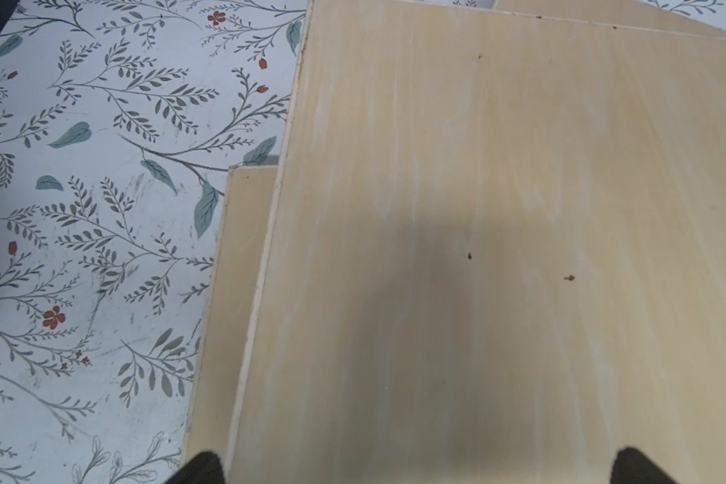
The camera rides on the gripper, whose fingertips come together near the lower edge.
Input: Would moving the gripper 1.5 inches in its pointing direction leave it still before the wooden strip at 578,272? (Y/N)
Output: Y
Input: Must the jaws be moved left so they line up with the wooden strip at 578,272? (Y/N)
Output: N
